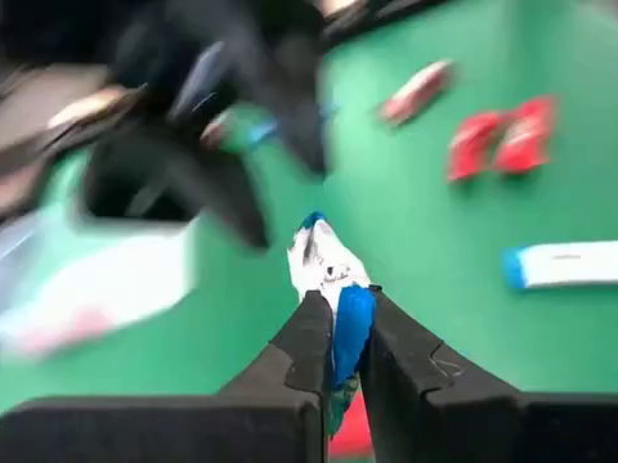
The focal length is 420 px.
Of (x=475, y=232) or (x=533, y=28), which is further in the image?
(x=533, y=28)

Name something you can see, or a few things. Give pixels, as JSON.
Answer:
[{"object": "blue-and-white candy bar", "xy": [328, 263]}]

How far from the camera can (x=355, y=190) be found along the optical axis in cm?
37.5

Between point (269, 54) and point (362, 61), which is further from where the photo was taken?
point (362, 61)

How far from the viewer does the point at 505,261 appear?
286 millimetres

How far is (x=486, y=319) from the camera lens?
0.264 metres

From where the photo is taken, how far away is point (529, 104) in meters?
0.348

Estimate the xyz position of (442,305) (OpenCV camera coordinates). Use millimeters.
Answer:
(89, 50, 280)

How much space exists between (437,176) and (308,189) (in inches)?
4.61

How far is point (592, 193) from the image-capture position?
0.299 m

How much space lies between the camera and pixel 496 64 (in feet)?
1.413

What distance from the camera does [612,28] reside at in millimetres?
410

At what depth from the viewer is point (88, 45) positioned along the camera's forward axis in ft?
0.535

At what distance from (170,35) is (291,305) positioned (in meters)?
0.211

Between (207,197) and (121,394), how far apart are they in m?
0.236

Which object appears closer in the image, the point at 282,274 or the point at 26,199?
the point at 282,274

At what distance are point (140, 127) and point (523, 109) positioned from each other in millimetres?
316

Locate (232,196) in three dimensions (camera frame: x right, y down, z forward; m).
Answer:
(-0.029, -0.014, 0.160)
